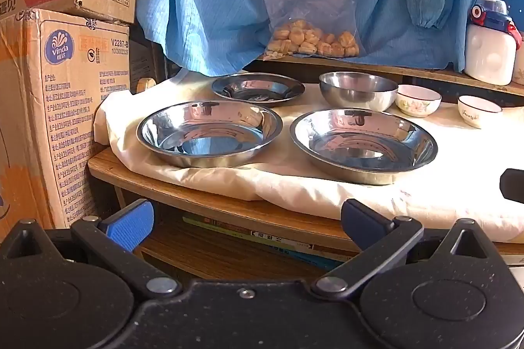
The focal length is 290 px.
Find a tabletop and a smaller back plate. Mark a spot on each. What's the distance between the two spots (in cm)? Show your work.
Tabletop: pixel (243, 205), depth ≈ 23.8 cm
Smaller back plate: pixel (258, 90), depth ≈ 52.5 cm
Offset across the image ≈ 13.8 cm
Depth offset = 52.5 - 23.8 = 28.7 cm
Straight-line distance = √(offset across the image² + depth offset²) = √(13.8² + 28.7²) = 31.8 cm
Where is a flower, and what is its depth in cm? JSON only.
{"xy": [418, 100], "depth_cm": 38.8}
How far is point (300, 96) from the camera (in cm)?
47.8
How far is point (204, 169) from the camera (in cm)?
25.7
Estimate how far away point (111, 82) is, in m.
0.36
